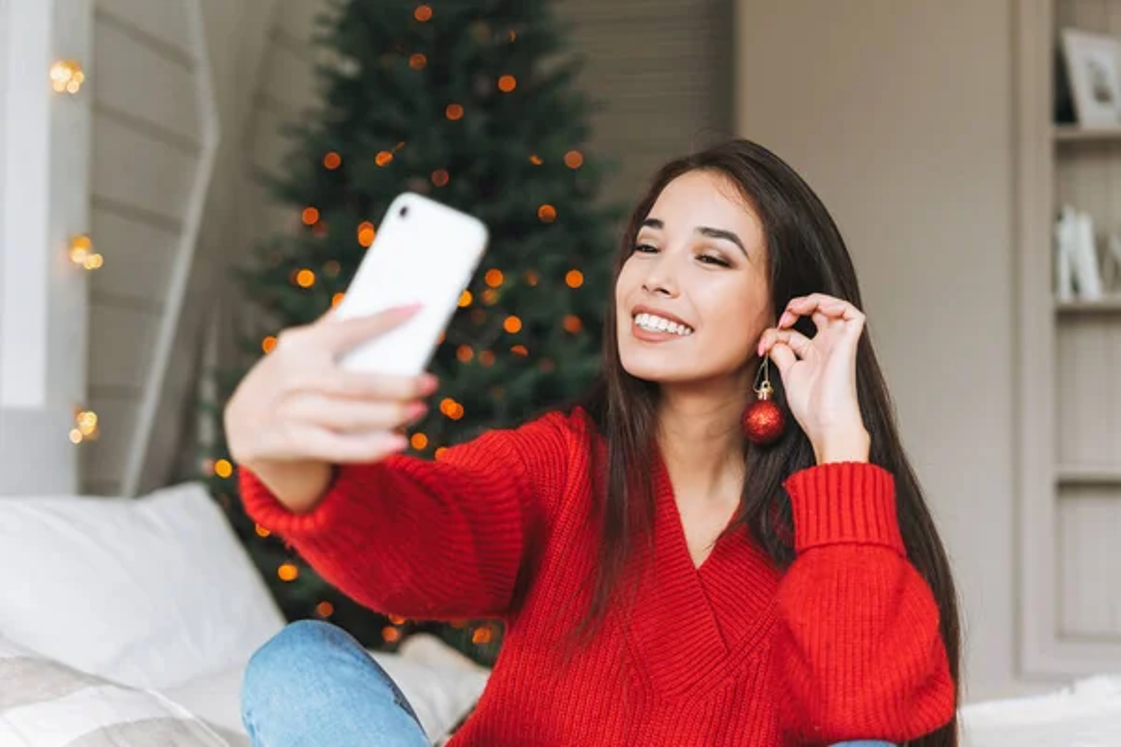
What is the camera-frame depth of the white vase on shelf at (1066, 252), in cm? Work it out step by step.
Edge pixels: (1064, 205), (1064, 300)
Actual size parallel to the image plane: about 25.5 cm
Size in the image = 300 - 205 = 95 px
Focal length: about 1330 px
Depth = focal length * actual size / size in the image = 1330 * 25.5 / 95 = 357.0 cm
